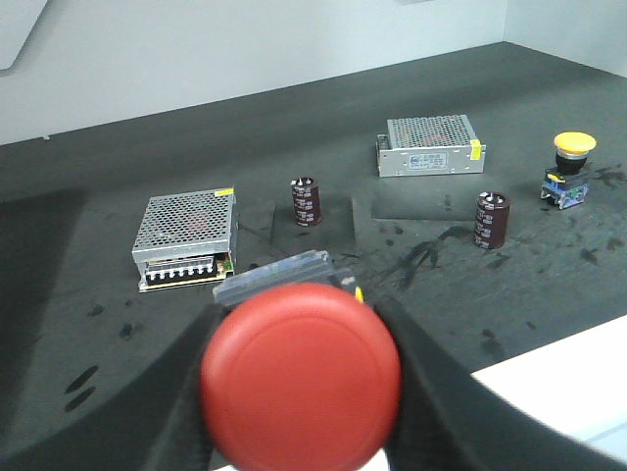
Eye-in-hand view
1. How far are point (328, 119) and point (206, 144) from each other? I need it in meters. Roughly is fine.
0.21m
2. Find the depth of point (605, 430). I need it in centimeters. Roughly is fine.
30cm
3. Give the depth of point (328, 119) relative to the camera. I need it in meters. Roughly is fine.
0.82m
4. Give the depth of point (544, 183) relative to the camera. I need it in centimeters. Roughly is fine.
54cm
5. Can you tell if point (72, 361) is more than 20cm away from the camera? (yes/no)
yes
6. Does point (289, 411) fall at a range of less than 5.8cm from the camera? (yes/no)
no
